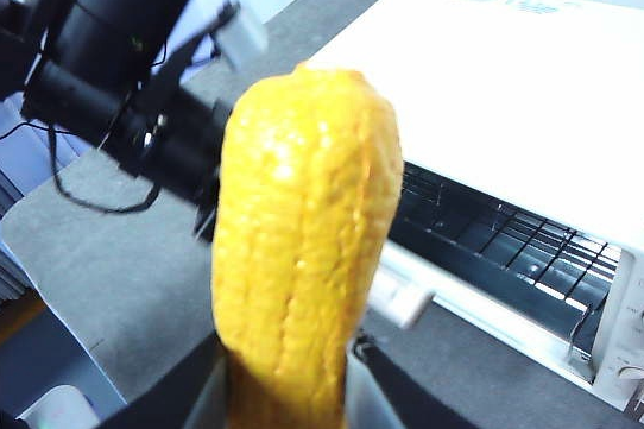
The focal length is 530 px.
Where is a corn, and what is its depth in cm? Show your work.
Location: (301, 302)
Endpoints: (212, 291), (365, 306)
Size in pixels = √((365 - 212)² + (306 - 291)²) = 154 px
Actual size ≈ 3.3 cm
Distance = focal length · actual size / size in pixels = 530 · 3.3 / 154 = 11.4 cm
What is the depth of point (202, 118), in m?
0.321
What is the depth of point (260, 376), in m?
0.104
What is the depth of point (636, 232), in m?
0.282
